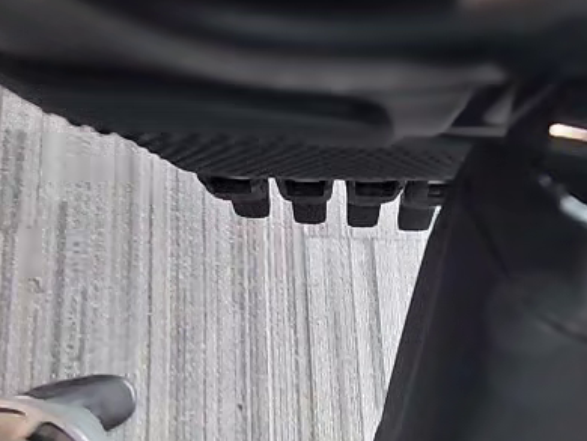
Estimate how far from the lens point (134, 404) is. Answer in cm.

52

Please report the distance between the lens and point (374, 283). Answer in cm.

61

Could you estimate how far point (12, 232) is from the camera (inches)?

22

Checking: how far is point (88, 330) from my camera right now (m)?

0.54

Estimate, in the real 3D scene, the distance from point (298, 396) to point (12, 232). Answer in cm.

39

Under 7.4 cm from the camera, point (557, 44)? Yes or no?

Yes.

